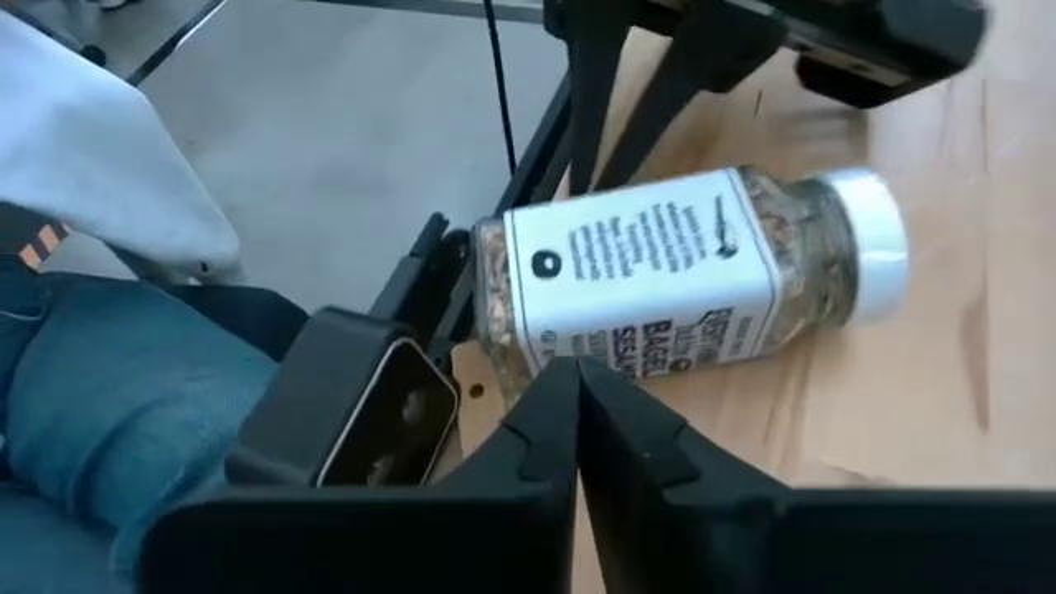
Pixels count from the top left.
Am I right that the jar is wider than 3 in? Answer: no
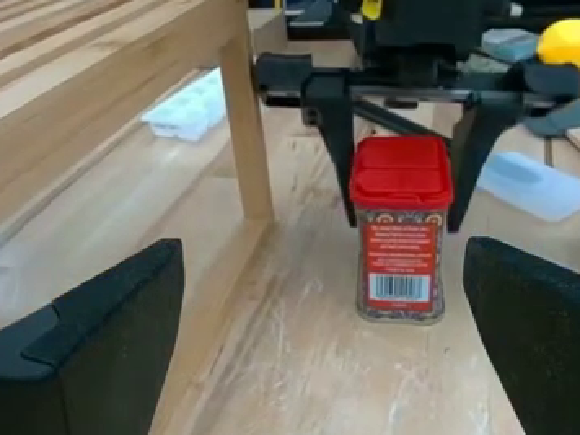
Am I right that the red boxy container is wider than 3 in? Answer: no
